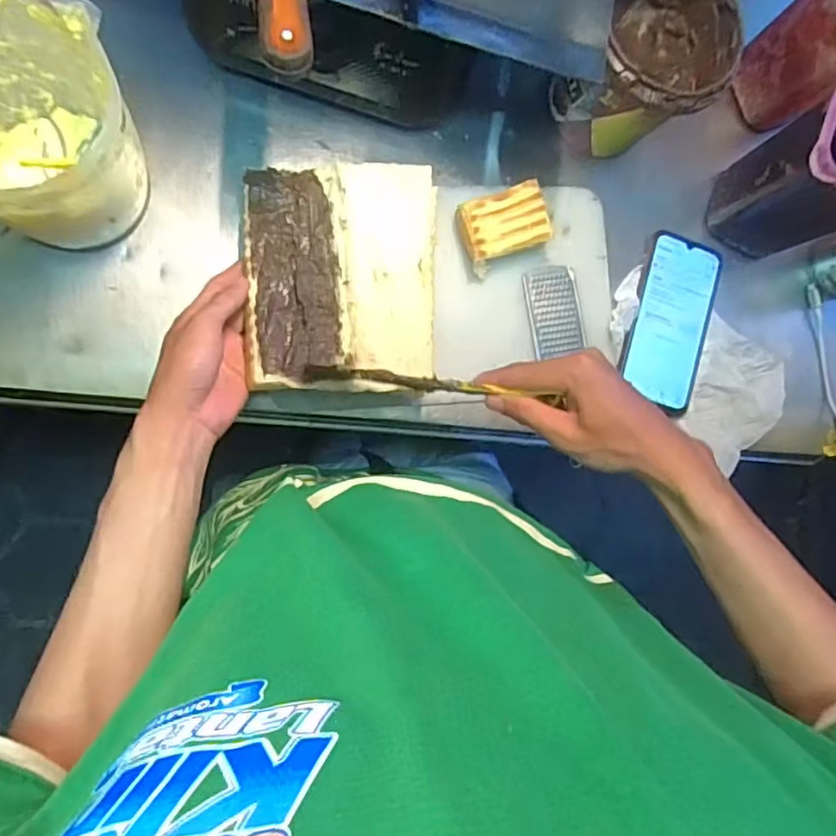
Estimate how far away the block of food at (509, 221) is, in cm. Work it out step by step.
Edge pixels: (460, 237), (547, 207)
Physical size across the line of sight ~ 8.2 cm
Apparent size = sqrt((547 - 460)**2 + (237 - 207)**2) = 92 px
Focal length ~ 630 px
Depth = focal length * physical size / apparent size = 630 * 8.2 / 92 = 56.2 cm
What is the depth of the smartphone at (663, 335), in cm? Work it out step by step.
Edge pixels: (693, 241), (650, 401)
Physical size across the line of sight ~ 16.2 cm
Apparent size = sqrt((693 - 650)**2 + (401 - 241)**2) = 166 px
Depth = focal length * physical size / apparent size = 630 * 16.2 / 166 = 61.5 cm
